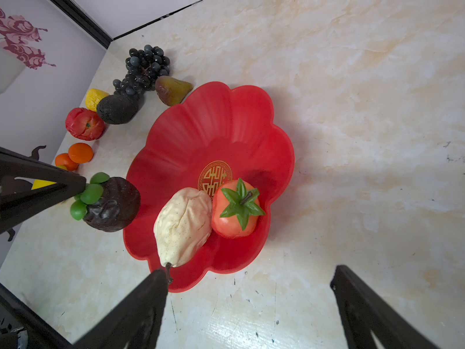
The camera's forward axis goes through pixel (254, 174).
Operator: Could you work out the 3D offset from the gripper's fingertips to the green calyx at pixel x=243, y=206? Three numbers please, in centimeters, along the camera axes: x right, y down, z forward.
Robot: -0.8, -1.5, 10.1
